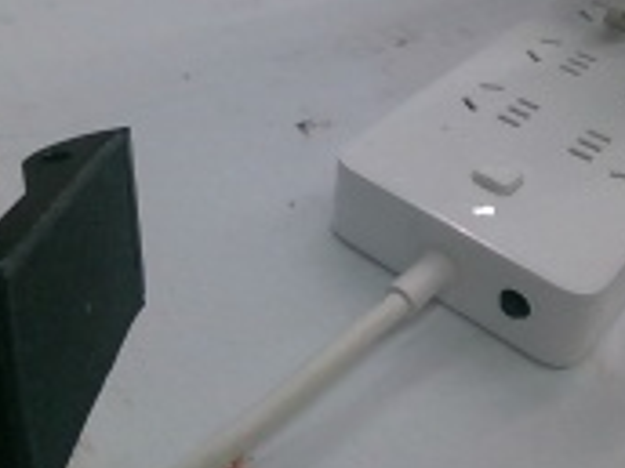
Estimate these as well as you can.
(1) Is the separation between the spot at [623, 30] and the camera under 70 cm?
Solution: yep
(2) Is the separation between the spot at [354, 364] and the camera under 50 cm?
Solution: yep
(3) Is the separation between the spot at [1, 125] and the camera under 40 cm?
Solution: yep
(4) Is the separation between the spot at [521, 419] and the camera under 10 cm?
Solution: nope
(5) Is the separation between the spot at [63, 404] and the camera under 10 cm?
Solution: yep
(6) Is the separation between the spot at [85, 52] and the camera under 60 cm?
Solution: yep
